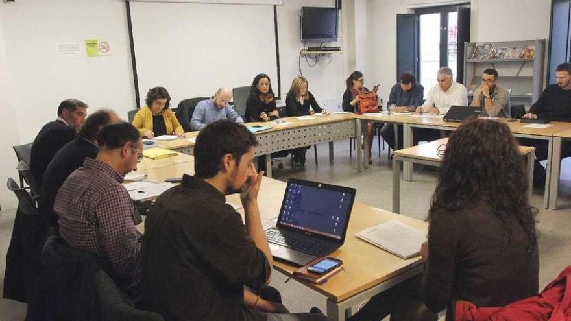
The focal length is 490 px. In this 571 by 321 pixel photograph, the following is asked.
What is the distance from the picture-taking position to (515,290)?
1.46 metres

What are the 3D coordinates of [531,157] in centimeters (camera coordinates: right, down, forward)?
(184, -2, 366)

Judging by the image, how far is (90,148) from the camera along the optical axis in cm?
249

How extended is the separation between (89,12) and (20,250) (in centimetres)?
363

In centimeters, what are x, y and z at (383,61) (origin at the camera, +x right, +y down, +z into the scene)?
(166, -167, 826)

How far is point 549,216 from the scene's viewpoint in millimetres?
3906

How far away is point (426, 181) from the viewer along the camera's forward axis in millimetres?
5105

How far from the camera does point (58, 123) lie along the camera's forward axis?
3.35m

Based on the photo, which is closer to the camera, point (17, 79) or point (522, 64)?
point (17, 79)

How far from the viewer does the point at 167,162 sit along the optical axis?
3.58m

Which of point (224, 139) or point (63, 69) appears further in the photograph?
point (63, 69)

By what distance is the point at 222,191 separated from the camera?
1.51m

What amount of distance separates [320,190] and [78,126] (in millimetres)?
2411

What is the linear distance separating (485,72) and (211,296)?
443 centimetres

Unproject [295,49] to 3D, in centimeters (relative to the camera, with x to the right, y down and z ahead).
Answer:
(15, -166, 734)

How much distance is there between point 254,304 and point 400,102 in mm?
4792

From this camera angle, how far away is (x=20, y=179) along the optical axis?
3.95 metres

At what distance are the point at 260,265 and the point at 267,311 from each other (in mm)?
446

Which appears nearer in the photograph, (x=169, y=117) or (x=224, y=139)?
(x=224, y=139)

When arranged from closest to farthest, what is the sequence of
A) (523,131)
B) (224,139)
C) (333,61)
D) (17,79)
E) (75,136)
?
(224,139) → (75,136) → (523,131) → (17,79) → (333,61)

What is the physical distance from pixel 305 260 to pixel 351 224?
436 mm

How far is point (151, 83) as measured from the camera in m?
5.96

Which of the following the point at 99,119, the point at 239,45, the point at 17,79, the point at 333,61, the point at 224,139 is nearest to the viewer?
the point at 224,139
